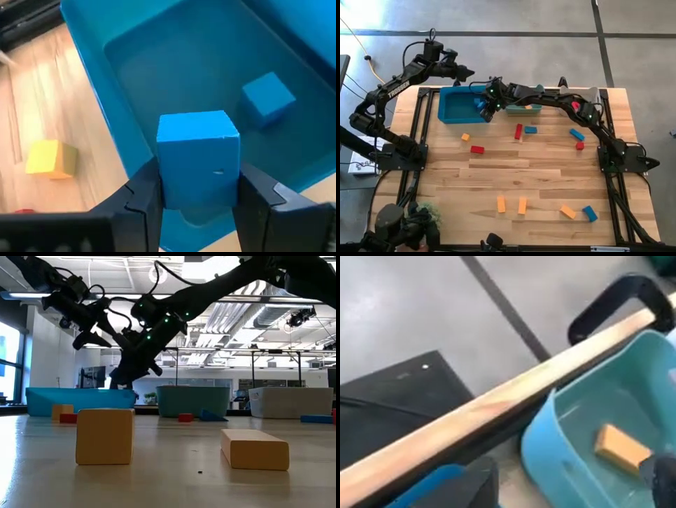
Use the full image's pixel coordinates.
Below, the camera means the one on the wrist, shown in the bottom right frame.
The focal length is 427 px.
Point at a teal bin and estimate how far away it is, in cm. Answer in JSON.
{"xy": [596, 427], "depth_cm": 43.4}
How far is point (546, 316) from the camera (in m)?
1.79
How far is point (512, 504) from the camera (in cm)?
34.8
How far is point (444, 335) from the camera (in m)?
1.46
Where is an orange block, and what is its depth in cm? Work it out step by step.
Location: (621, 448)
Opposite edges: (597, 435), (641, 462)
Apparent span = √((641 - 597)² + (462 - 435)²) = 52 px
Actual span ≈ 5.2 cm
Distance from the camera = focal length × actual span / apparent span = 427 × 5.2 / 52 = 42.7 cm
